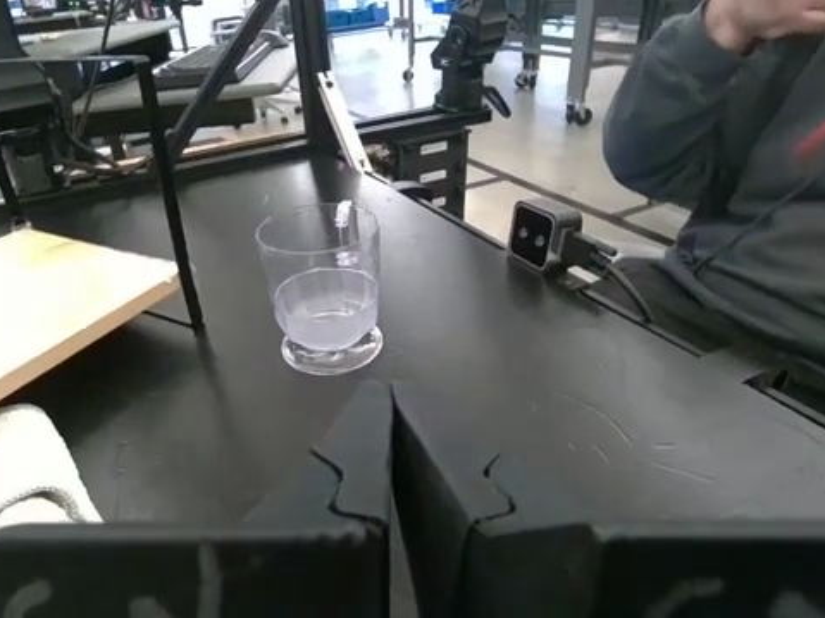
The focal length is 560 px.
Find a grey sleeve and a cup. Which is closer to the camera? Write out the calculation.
Grey sleeve: pixel (662, 152), depth ≈ 56.8 cm
Cup: pixel (336, 283), depth ≈ 32.2 cm
Comparison: 32.2 < 56.8
Closer to the camera: cup
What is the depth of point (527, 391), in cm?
32.3
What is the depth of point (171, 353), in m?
0.39
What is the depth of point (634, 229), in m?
2.49
